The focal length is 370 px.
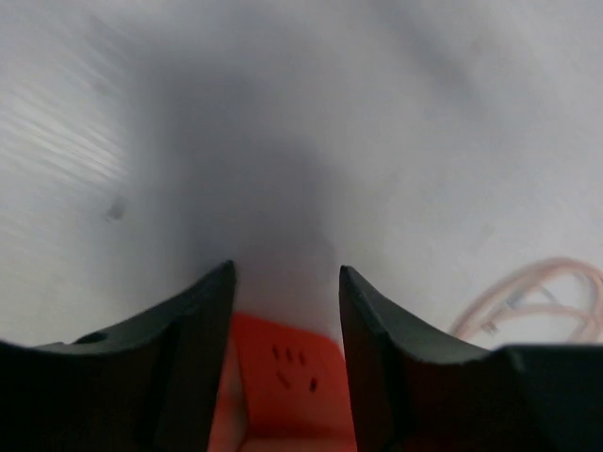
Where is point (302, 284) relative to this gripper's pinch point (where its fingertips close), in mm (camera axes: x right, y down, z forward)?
(7, 7, 15)

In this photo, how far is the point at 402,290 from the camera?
0.597 ft

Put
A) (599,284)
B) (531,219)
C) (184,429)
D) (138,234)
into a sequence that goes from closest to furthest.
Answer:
(184,429), (138,234), (531,219), (599,284)

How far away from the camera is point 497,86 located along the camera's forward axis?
5.78 inches

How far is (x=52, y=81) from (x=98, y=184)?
1.30 inches

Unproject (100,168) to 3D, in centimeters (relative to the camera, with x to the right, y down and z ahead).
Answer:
(-6.6, -2.0, 12.1)

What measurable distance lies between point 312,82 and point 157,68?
0.165ft

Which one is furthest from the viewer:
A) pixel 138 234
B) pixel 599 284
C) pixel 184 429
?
pixel 599 284

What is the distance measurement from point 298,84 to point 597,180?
16.4 cm

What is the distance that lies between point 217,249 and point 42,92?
0.075m

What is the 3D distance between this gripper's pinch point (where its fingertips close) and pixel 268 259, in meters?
0.010

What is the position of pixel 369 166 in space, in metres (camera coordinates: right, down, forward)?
(0.028, -0.025, 0.147)

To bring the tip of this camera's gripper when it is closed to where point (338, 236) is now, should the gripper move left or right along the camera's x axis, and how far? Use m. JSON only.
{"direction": "right", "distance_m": 0.022}

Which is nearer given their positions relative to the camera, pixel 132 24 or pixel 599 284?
pixel 132 24

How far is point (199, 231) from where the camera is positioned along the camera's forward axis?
0.460ft

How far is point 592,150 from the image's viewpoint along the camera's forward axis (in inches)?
6.89

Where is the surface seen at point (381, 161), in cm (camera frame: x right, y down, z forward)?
(3.2, -2.7, 14.8)

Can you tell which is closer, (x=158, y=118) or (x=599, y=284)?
(x=158, y=118)

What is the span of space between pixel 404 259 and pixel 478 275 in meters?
0.049

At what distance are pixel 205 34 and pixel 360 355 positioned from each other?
0.342 feet

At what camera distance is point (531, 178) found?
173 mm

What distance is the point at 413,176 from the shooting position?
15.5 centimetres

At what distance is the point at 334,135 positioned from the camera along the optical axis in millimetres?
138

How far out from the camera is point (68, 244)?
0.129 meters

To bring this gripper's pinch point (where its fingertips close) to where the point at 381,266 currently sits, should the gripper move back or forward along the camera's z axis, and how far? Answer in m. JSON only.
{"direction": "forward", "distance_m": 0.023}

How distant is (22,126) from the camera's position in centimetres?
11.0

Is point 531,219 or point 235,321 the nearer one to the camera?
point 235,321
